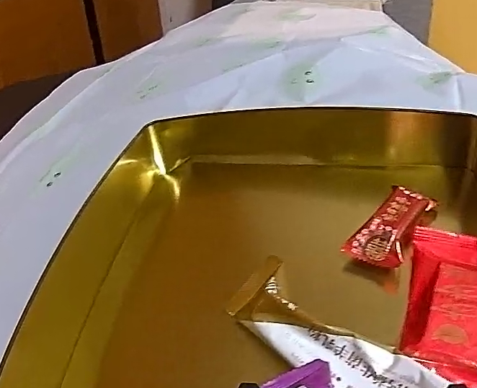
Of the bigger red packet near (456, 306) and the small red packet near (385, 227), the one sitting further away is the small red packet.
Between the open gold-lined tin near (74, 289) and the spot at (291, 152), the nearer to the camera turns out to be the open gold-lined tin near (74, 289).
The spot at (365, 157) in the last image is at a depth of 0.347 m.
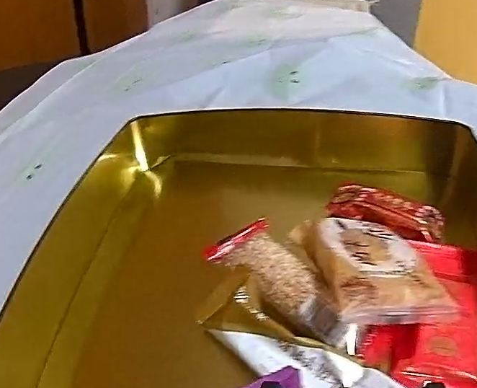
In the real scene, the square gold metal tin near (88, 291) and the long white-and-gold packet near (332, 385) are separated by 0.176 m, point to point.
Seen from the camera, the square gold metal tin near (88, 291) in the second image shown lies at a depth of 0.284 m.
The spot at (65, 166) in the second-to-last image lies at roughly 0.443 m from the camera.
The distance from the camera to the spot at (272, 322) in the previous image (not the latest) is 0.222 m.
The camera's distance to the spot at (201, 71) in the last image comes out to 0.535 m.
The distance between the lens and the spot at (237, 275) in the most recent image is 0.240 m.
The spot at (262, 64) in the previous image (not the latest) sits 0.524 m from the camera.
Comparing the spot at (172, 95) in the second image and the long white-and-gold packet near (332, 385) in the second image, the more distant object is the spot at (172, 95) in the second image.
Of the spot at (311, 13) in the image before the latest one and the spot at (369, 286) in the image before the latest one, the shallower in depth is the spot at (369, 286) in the image before the latest one.
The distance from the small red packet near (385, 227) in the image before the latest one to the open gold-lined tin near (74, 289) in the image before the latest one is 0.201 m.
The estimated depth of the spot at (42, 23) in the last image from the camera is 0.995 m.
